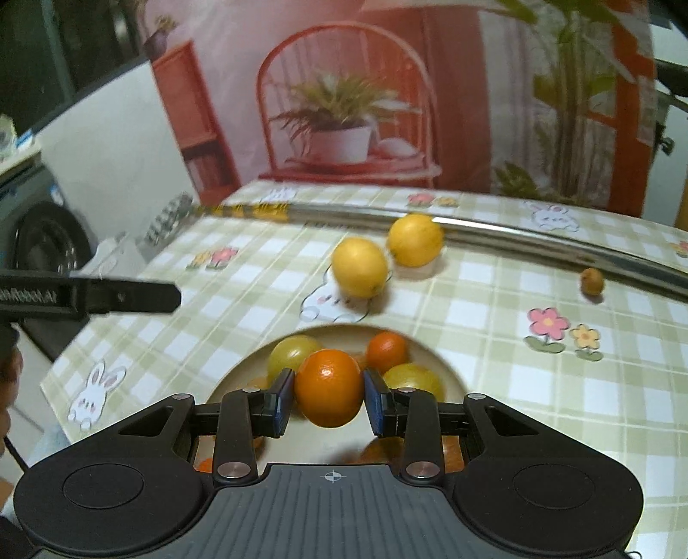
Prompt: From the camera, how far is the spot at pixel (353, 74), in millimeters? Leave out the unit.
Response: 546

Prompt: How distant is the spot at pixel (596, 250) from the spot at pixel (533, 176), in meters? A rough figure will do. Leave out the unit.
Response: 0.38

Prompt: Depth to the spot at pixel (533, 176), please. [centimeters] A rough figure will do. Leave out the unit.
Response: 54

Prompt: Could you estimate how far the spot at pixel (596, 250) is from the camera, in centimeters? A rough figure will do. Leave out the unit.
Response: 26

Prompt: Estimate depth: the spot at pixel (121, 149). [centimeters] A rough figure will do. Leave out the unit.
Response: 107

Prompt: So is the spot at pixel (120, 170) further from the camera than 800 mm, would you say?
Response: Yes.

